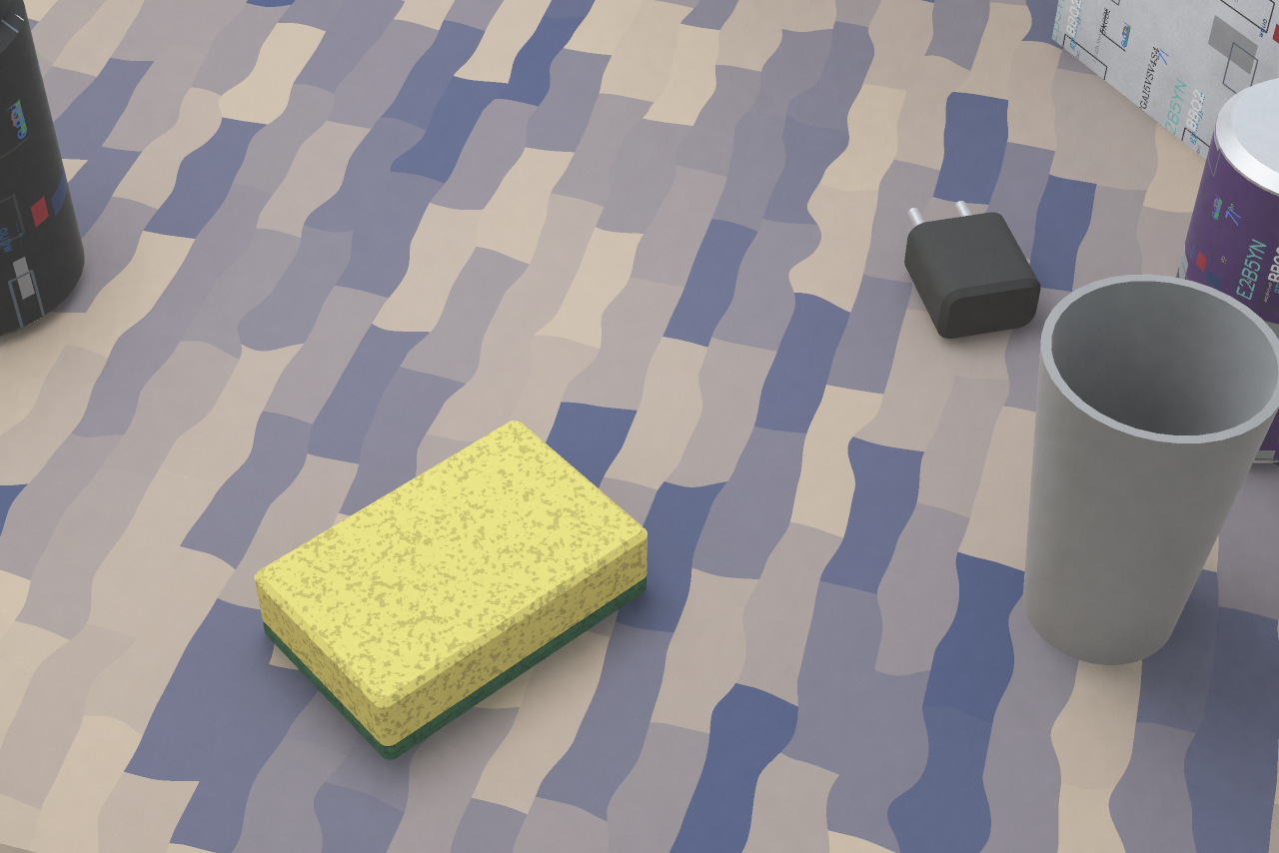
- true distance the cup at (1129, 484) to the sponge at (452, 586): 20.7 centimeters.
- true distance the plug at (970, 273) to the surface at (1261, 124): 12.9 centimeters.
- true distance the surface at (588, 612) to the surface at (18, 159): 25.5 centimeters.
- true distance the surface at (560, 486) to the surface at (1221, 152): 23.5 centimeters.
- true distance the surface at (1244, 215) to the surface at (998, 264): 12.0 centimeters.
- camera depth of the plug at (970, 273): 75.2 centimeters.
